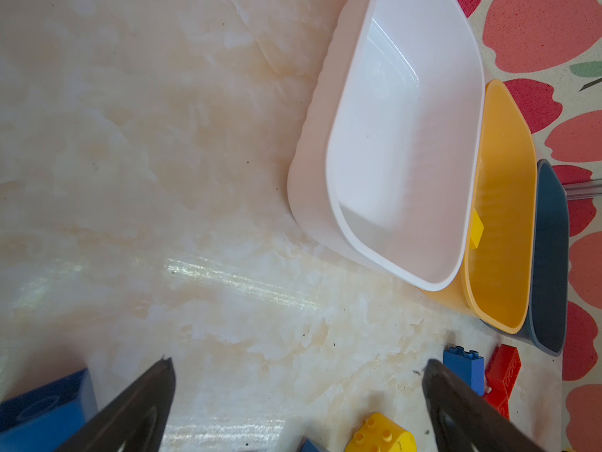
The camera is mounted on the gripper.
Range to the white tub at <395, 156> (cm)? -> 28.0 cm
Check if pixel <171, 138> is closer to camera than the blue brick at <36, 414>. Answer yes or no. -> No
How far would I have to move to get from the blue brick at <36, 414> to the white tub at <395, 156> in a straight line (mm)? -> 306 mm
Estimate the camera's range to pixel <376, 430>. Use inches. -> 9.1 in
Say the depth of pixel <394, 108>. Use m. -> 0.281 m
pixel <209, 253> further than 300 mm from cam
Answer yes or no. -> No
